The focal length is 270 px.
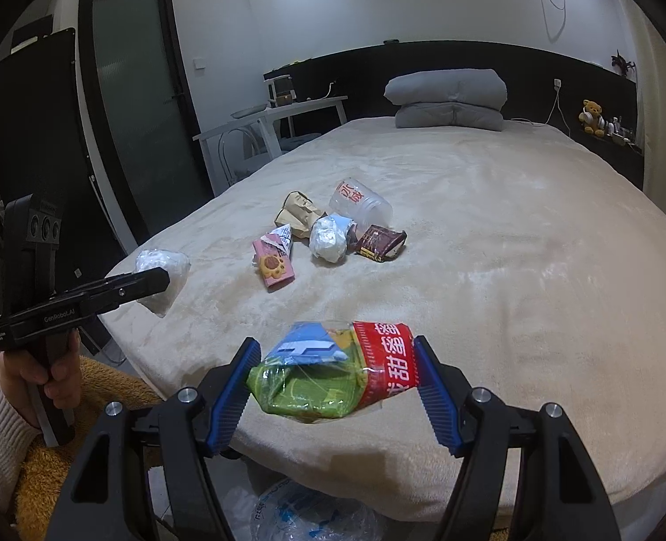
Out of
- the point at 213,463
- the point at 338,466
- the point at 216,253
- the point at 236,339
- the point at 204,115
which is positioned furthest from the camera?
the point at 204,115

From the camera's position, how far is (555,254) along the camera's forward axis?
0.276 meters

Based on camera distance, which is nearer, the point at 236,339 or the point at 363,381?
the point at 363,381

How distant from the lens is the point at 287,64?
69.49 inches

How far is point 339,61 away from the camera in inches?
62.16

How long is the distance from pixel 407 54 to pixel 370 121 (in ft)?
1.984

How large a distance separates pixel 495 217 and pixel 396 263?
20.2cm

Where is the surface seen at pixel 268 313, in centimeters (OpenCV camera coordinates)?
(-7.6, 5.1, 30.7)

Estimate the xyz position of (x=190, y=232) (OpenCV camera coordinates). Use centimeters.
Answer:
(-33.2, -8.9, 56.5)

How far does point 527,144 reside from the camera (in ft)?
2.577

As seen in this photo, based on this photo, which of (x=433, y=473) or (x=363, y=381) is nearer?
(x=363, y=381)

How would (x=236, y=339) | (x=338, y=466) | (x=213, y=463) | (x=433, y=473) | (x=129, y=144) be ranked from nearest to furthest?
(x=433, y=473), (x=338, y=466), (x=236, y=339), (x=213, y=463), (x=129, y=144)

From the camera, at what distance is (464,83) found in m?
1.045

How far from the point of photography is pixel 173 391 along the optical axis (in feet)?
0.900

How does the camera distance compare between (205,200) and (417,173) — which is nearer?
(417,173)

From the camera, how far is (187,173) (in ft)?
4.778

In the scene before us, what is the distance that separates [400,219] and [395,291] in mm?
171

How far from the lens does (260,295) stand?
0.336 meters

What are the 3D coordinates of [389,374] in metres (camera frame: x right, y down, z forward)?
(0.021, 0.039, 0.095)

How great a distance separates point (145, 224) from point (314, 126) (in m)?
1.469

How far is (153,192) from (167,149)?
0.282m

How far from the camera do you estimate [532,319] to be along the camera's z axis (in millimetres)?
214

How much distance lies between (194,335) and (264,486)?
494 millimetres
